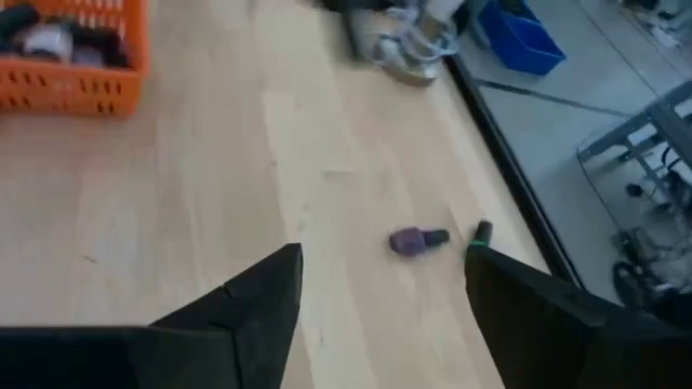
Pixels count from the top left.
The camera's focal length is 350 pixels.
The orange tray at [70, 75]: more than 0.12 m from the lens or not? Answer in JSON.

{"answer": true}

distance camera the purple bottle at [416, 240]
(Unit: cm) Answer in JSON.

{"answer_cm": 31.6}

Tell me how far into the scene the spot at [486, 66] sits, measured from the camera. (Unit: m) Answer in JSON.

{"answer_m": 2.521}

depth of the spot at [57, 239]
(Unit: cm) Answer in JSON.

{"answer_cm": 21.8}

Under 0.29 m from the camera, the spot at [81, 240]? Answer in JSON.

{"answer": true}

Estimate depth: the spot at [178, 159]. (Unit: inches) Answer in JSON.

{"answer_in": 11.0}

